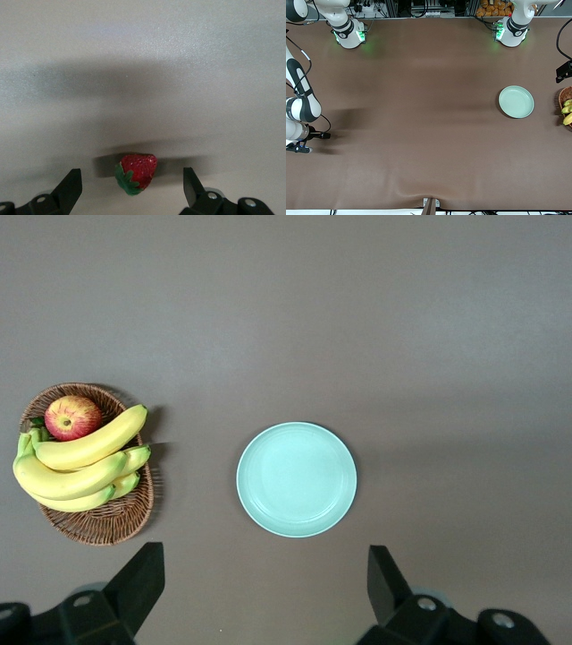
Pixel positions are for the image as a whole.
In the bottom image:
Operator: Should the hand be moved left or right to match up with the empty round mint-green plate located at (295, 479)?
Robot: Right.
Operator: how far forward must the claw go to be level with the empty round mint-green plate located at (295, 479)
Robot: 427 millimetres.
